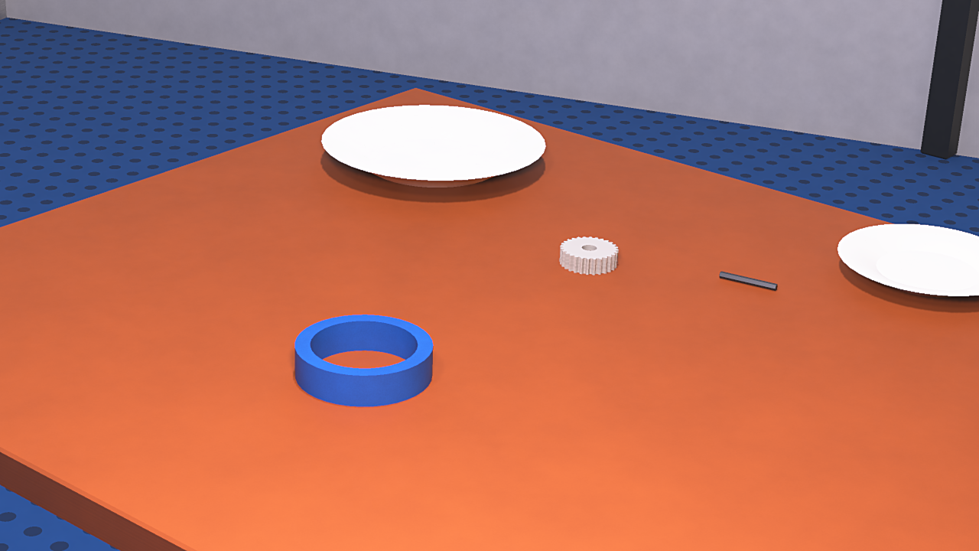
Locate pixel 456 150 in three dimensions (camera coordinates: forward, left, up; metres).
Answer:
(1.660, 0.031, 0.120)

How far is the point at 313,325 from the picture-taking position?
1249 mm

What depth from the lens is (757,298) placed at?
137.9 cm

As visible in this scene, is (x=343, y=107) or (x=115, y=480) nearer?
(x=115, y=480)

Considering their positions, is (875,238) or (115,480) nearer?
(115,480)

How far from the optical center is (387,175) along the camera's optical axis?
5.041 feet

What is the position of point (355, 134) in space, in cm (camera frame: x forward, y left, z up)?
(166.1, 12.9, 13.5)

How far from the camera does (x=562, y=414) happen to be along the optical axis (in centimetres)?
119.0

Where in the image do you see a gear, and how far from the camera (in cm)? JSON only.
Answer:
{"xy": [588, 255], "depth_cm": 141.0}

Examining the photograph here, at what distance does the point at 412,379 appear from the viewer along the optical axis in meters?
1.199

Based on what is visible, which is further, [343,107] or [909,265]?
[343,107]

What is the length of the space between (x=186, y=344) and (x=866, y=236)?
0.585 metres

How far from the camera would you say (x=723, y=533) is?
105.8cm

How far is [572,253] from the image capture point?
1413 millimetres

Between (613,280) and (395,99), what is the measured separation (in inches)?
19.33

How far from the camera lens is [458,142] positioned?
1.680 meters

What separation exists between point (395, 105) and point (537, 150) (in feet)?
0.754

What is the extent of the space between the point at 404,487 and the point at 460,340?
0.705 feet
